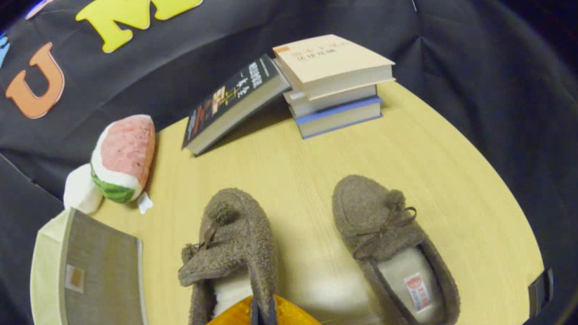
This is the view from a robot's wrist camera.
how far away is the surface at (x=380, y=189) from the camera in this shot
A. 173mm
B. 259mm
Answer:
B
From the camera, how far is the books at (x=333, y=81)?
A. 346mm
B. 189mm
Answer:
A
How far is the desk at (x=309, y=151) from where the picture was taken?
A. 211mm
B. 396mm
Answer:
B
Where along the depth axis is the surface at (x=170, y=162), counting from the camera?
A. 236mm
B. 499mm
C. 1054mm
Answer:
B
Find the distance between the watermelon toy at (x=123, y=158) and the camera.
A. 97mm
B. 398mm
C. 197mm
Answer:
B
How far do you reckon the watermelon toy at (x=123, y=158) is from the desk at (x=309, y=151)?
A. 248mm
B. 157mm
C. 393mm
D. 622mm
Answer:
C
What is the distance between the camera and the surface at (x=260, y=297)?
A. 113mm
B. 58mm
C. 30mm
Answer:
A
What is the distance between the camera and the surface at (x=363, y=132)?
A. 397mm
B. 871mm
C. 1907mm
Answer:
A
